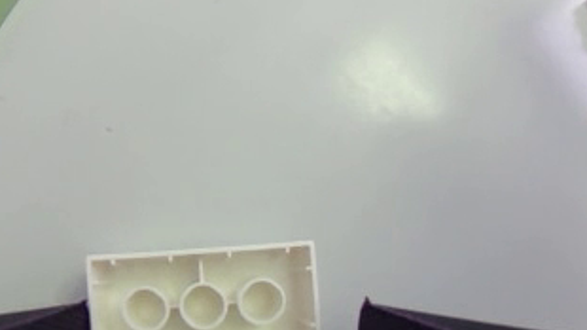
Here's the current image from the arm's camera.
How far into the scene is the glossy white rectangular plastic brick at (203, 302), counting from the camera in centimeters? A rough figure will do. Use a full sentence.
Relative to the camera, the glossy white rectangular plastic brick at (203, 302) sits at a depth of 11 cm.
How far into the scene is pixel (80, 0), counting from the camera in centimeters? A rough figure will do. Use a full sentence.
Relative to the camera, pixel (80, 0) sits at a depth of 15 cm.
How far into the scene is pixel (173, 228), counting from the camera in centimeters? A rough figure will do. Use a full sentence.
Relative to the camera, pixel (173, 228) sits at a depth of 13 cm.
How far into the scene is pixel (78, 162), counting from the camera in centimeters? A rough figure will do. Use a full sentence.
Relative to the camera, pixel (78, 162) sits at a depth of 13 cm.
